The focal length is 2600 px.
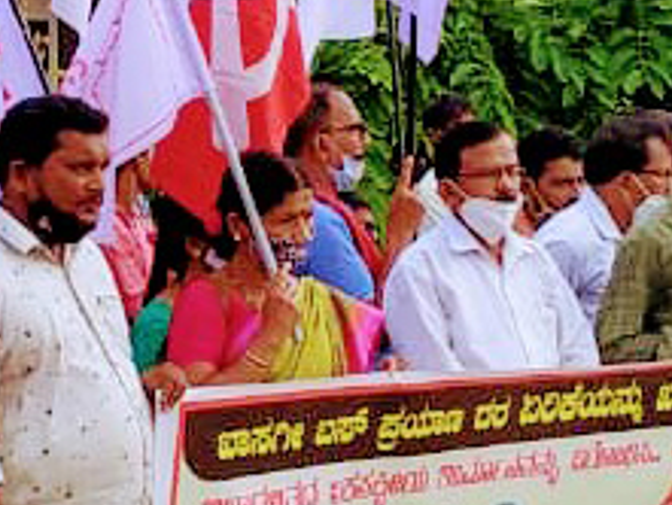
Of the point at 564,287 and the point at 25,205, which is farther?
the point at 564,287

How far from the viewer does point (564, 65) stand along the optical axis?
1254cm

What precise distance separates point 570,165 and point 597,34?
14.2ft

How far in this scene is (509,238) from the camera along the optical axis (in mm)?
6655

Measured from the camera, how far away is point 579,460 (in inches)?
257

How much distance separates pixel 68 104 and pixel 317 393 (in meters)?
0.83

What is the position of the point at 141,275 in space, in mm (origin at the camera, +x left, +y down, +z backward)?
(568, 68, -7759)

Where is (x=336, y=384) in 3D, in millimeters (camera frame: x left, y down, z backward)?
(0, 293, -5779)

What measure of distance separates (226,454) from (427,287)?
1.12 metres

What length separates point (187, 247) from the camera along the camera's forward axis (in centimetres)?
637

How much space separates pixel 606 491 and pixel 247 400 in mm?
1385

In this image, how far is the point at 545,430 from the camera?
252 inches

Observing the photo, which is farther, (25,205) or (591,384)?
(591,384)

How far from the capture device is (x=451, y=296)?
21.5 ft

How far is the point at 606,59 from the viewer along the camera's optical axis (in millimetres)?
12659

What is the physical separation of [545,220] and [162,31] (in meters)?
2.76

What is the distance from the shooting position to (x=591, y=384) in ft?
21.4

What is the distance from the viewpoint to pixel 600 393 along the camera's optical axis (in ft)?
21.5

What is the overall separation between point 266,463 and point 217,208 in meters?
0.84

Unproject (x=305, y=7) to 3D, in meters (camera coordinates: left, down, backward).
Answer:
(0.10, -0.79, -8.48)
